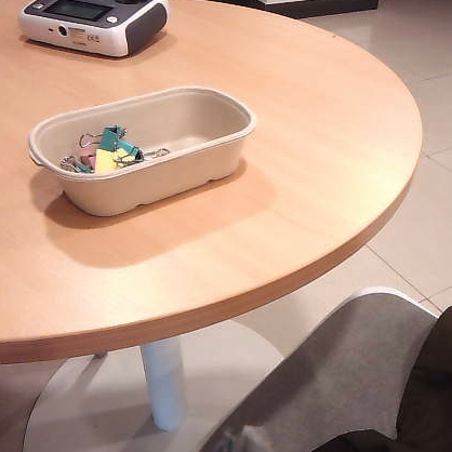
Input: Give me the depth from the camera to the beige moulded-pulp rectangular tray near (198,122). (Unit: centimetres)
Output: It's roughly 50.2 cm from the lens.
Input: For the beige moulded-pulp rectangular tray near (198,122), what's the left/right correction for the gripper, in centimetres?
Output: Around 8.3 cm to the left.
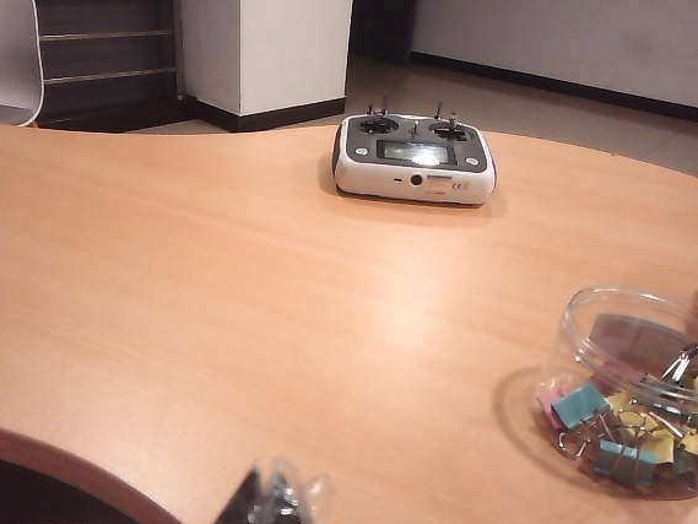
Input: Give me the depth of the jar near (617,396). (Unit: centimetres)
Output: It's roughly 28.0 cm from the lens.
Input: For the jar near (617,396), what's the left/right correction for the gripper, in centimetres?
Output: Around 15.8 cm to the right.
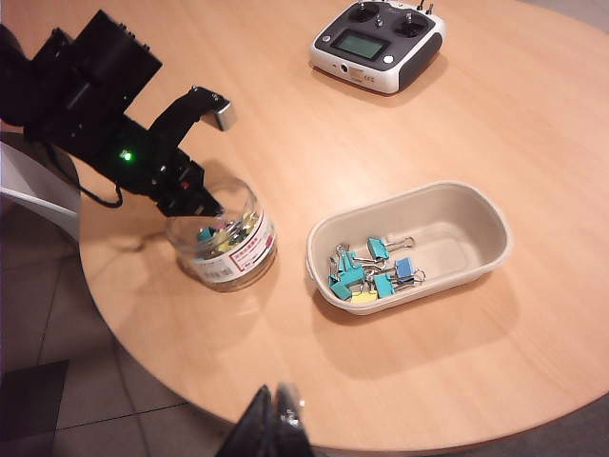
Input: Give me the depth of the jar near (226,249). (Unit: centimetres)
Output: It's roughly 41.6 cm from the lens.
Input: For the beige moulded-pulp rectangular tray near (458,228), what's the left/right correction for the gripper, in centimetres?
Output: Around 16.1 cm to the right.
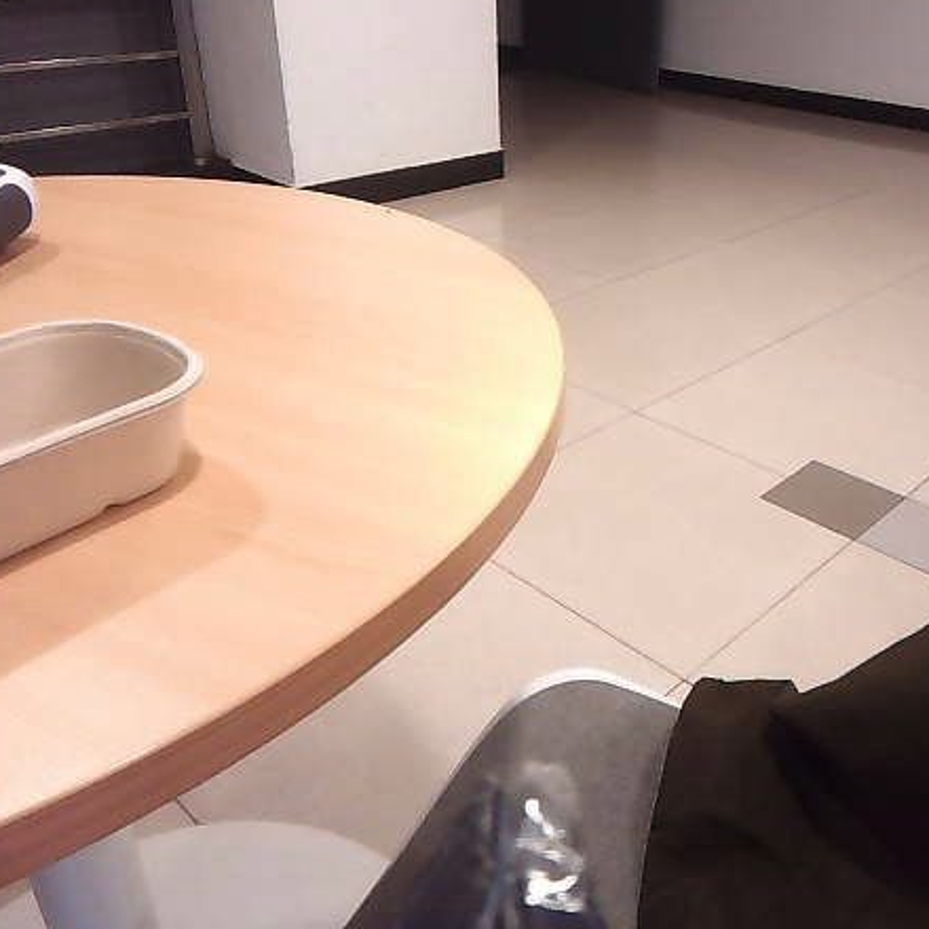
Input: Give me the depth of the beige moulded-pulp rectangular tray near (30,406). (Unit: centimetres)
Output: It's roughly 45.0 cm from the lens.
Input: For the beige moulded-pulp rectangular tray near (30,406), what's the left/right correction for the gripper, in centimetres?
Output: Around 26.1 cm to the left.
